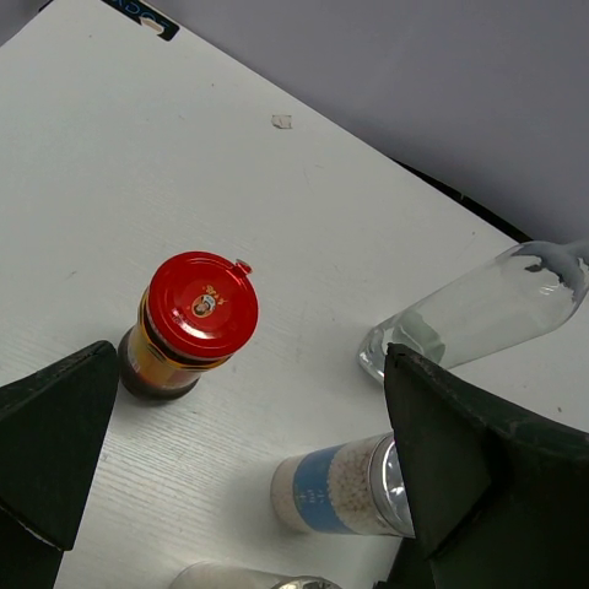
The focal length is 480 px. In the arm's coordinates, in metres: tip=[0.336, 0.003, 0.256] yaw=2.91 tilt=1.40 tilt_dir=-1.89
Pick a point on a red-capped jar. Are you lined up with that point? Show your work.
Red-capped jar: at (199, 306)
Where the gripper would land if it went straight down: (111, 468)
Offset right in the picture ≈ 0.015 m
Offset up in the picture ≈ 0.069 m
Picture right, in the arm's axes = (cos(yaw), sin(yaw)) = (cos(2.91), sin(2.91)) = (-0.973, 0.230)
Picture up, in the arm's axes = (-sin(yaw), cos(yaw)) = (-0.230, -0.973)
Move = offset right × picture right + offset up × picture up = 0.015 × (-0.973, 0.230) + 0.069 × (-0.230, -0.973) = (-0.030, -0.064) m
Goal = tip + move = (0.336, 0.003) + (-0.030, -0.064) = (0.306, -0.061) m
Distance to move = √((-0.030)² + (-0.064)²) = 0.071 m
Lined up (within 0.02 m)? 0.071 ≥ 0.02, so no
